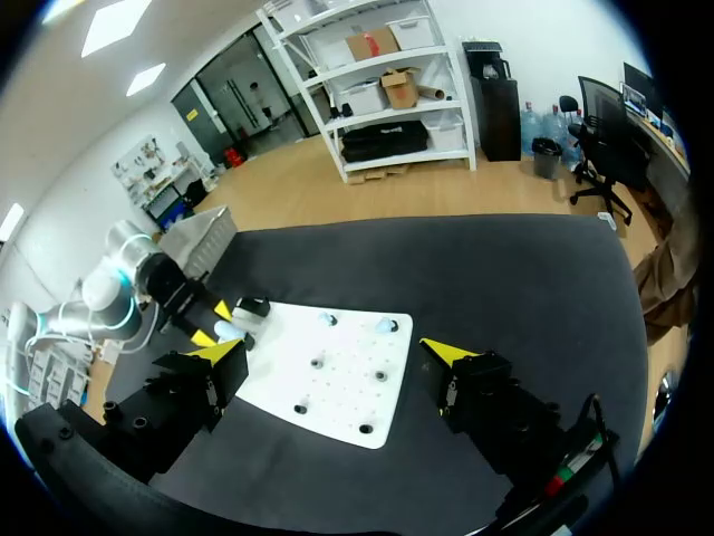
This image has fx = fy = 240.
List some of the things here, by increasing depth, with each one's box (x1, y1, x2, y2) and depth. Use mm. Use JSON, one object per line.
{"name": "white pegboard", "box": [237, 303, 413, 449], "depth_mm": 252}
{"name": "white plastic basket", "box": [158, 207, 238, 278], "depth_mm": 471}
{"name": "black cabinet", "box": [471, 77, 521, 161], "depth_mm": 1139}
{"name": "cardboard box", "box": [382, 68, 419, 109], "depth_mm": 1224}
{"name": "white metal shelf", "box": [326, 97, 461, 131], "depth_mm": 1311}
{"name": "white plastic bin", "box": [338, 79, 388, 115], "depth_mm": 1387}
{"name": "white plastic bin", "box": [422, 112, 465, 151], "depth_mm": 1468}
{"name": "white metal shelf", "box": [344, 149, 470, 172], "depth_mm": 1648}
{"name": "black bag", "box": [341, 121, 428, 162], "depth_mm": 1776}
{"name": "black bag", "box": [184, 180, 208, 209], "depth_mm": 3518}

